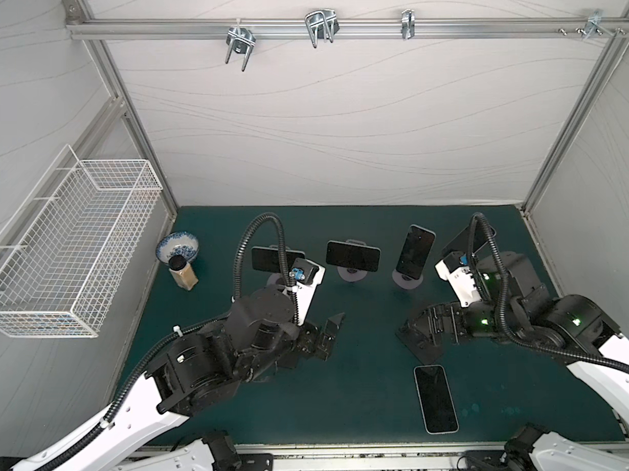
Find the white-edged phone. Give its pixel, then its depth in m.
(440, 414), 0.824 m
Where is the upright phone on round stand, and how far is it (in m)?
(418, 245), 0.961 m
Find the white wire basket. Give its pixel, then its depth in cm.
(55, 263), 69.9 cm
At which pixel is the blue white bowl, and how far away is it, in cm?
(176, 242), 110.3 cm
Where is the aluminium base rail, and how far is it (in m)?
(243, 470), 0.751 m
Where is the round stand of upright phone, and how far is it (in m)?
(401, 280), 1.062 m
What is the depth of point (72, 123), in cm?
80.9
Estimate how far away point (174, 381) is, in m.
0.422
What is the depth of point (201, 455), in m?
0.627
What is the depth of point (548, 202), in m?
1.203
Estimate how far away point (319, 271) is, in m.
0.549
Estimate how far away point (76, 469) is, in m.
0.394
